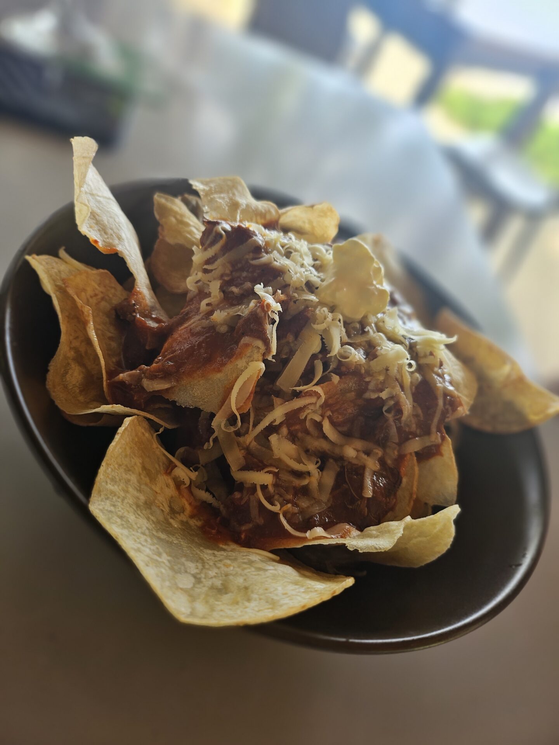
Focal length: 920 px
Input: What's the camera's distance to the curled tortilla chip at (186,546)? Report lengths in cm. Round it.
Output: 32 centimeters
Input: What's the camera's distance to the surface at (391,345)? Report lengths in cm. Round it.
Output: 36 centimeters
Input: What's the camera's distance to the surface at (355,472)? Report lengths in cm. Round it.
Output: 36 centimeters
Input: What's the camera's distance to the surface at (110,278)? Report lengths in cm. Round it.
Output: 37 centimeters
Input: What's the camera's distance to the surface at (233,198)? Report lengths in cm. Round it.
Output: 40 centimeters
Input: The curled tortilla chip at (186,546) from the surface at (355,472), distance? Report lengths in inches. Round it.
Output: 3 inches
